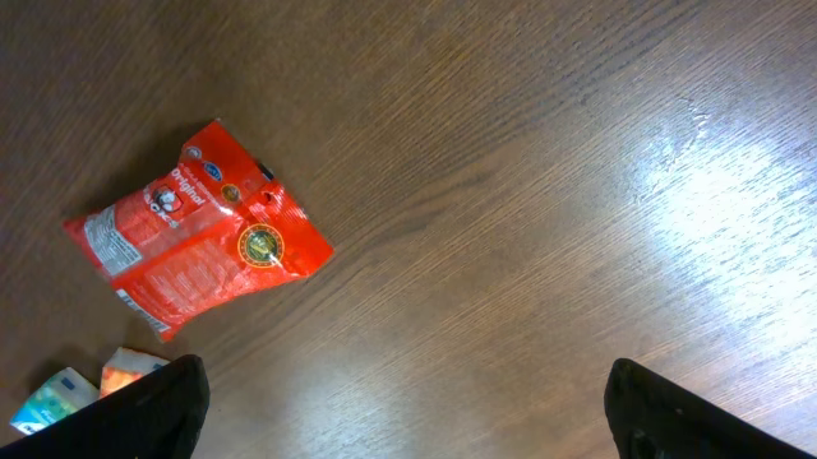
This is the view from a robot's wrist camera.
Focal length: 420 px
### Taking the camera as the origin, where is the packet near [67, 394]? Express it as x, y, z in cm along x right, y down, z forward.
(-28.8, 14.2, 34.9)

